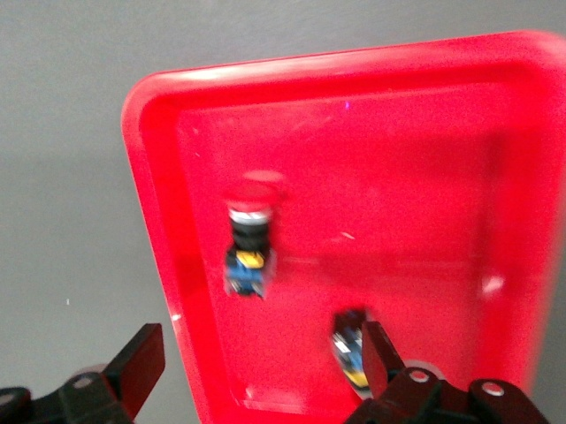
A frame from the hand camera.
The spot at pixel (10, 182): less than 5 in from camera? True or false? False
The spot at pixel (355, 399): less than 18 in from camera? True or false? True
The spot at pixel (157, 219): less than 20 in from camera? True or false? True
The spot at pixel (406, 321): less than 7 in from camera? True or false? False
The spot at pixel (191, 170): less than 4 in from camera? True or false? False
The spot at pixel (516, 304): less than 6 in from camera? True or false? False
